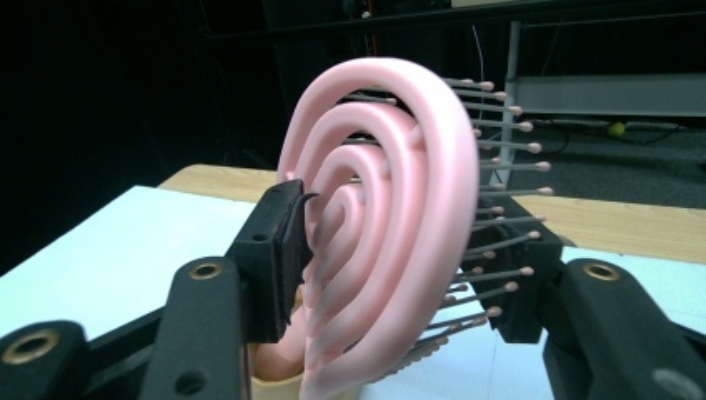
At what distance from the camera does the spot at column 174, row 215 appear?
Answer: 0.445 meters
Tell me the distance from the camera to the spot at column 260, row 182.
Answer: 0.502 meters
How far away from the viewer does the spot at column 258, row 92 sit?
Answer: 1.384 meters
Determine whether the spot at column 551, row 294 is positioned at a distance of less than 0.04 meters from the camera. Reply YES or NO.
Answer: NO
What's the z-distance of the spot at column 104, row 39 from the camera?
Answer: 1.104 meters
